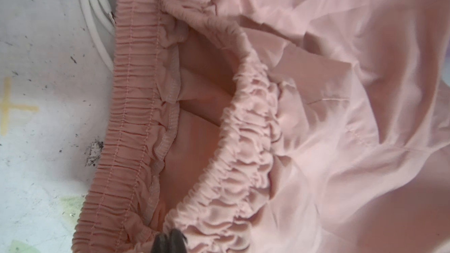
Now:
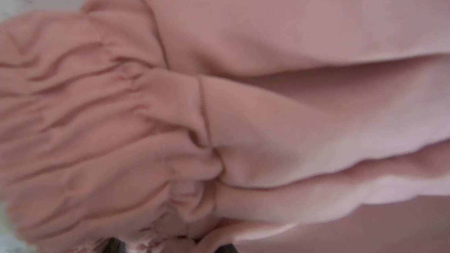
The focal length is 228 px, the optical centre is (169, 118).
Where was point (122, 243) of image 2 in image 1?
moved
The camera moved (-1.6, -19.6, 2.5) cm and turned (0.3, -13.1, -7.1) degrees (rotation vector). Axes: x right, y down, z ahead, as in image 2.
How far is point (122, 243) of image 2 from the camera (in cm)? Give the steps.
Match in image 1: it moved, so can't triangulate
Depth ≈ 8.7 cm
